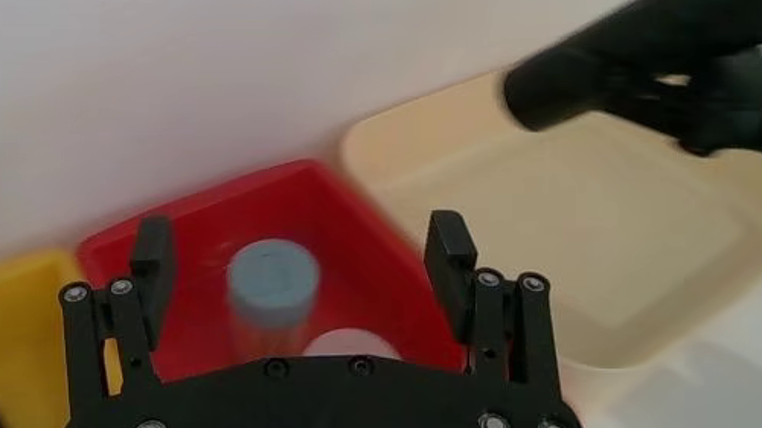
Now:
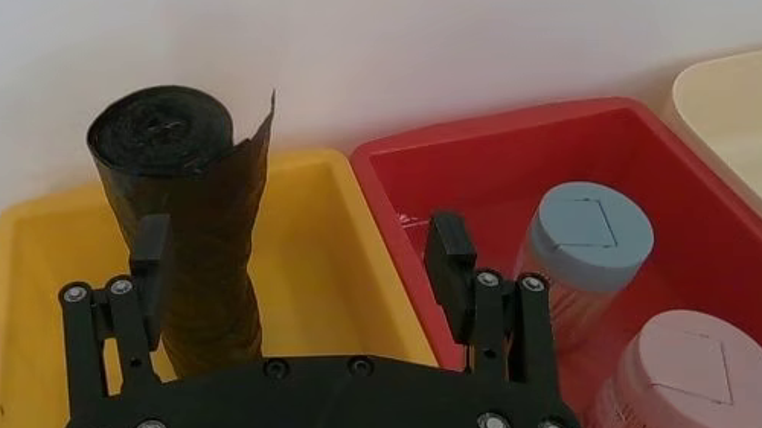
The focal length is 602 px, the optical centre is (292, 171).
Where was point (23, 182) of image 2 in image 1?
out of view
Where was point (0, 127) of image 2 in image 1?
out of view
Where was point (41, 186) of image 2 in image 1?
out of view
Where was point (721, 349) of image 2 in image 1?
hidden
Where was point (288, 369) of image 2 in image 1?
on the gripper
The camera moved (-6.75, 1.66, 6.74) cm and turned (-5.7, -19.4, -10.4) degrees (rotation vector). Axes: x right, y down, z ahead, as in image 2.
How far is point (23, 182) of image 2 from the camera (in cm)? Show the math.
Same point in image 1: out of view, so can't triangulate
Depth ~ 35.9 cm
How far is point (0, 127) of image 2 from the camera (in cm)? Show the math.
Same point in image 1: out of view, so can't triangulate
Depth ~ 32.9 cm
